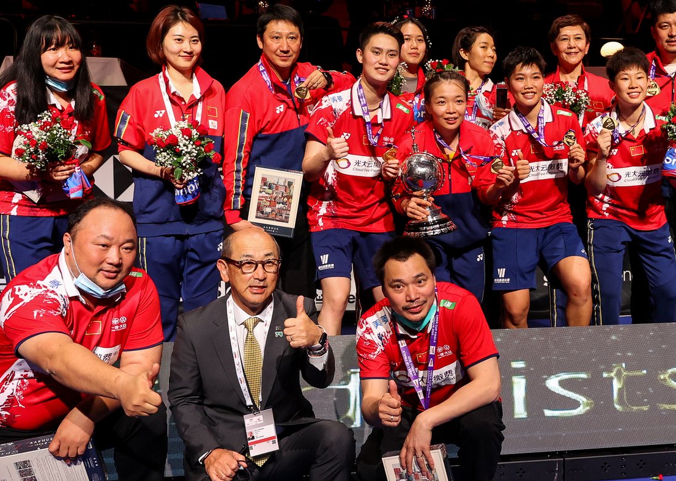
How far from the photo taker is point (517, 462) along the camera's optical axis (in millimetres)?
3723

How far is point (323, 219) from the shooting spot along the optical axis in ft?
14.5

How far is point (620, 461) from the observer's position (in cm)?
378

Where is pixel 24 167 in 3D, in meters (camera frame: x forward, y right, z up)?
(3.84, -1.43, 0.33)

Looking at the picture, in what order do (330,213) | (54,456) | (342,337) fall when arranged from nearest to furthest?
(54,456)
(342,337)
(330,213)

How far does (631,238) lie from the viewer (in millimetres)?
4796

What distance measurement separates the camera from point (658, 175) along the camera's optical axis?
473 cm

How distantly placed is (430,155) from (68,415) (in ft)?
7.01

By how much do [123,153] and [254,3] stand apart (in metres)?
4.72

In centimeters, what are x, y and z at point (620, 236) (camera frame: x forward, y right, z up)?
(475, 163, 2)

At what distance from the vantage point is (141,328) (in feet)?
10.2

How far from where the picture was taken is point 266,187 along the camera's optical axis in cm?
422

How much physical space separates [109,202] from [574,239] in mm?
2717

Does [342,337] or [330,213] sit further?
[330,213]

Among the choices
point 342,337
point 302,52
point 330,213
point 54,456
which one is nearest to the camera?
point 54,456

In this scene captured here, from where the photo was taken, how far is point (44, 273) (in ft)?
9.90

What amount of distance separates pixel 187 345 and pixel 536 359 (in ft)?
5.11

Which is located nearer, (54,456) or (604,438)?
(54,456)

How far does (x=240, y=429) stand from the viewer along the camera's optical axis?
3170mm

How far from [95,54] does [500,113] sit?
175 inches

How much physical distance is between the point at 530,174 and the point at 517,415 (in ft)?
5.00

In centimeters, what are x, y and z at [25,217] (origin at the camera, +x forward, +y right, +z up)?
(395, -146, 11)

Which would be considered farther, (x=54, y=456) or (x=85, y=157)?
(x=85, y=157)
